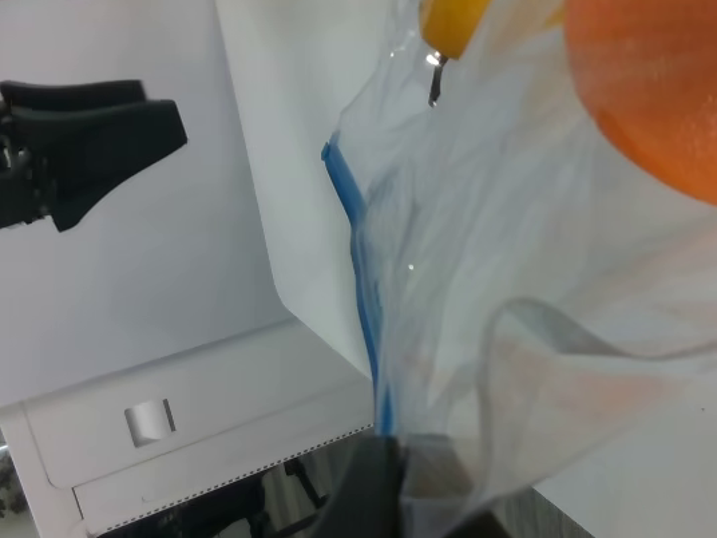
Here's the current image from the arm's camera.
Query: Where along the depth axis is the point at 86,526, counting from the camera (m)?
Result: 1.38 meters.
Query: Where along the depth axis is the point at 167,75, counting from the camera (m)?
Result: 0.80 meters.
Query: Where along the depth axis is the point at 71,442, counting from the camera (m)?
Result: 1.34 meters.
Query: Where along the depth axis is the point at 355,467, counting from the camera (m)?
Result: 0.10 meters.
